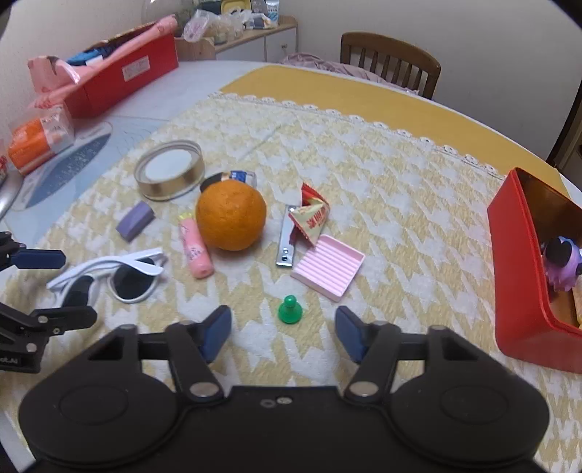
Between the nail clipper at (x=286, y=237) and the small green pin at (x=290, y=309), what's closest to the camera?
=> the small green pin
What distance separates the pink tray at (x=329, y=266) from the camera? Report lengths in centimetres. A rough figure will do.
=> approximately 20 cm
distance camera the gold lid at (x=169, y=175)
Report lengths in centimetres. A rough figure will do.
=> approximately 24 cm
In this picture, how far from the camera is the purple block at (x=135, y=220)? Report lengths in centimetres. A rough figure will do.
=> approximately 22 cm
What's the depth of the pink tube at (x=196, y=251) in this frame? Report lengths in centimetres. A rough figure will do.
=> approximately 20 cm
